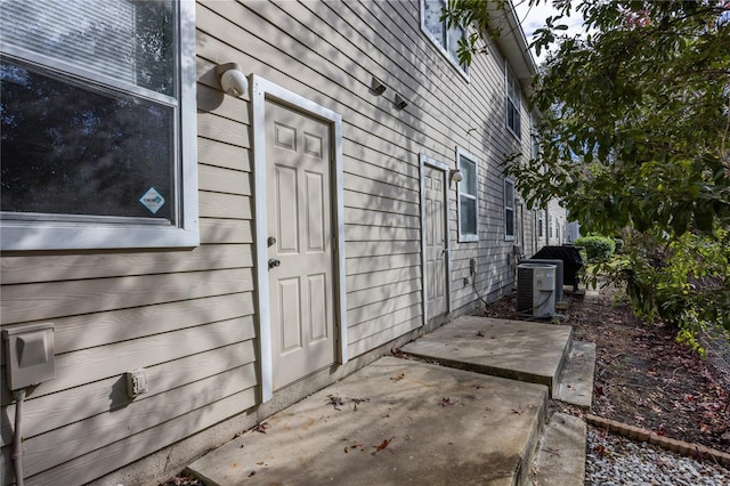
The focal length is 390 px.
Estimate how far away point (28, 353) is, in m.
1.523
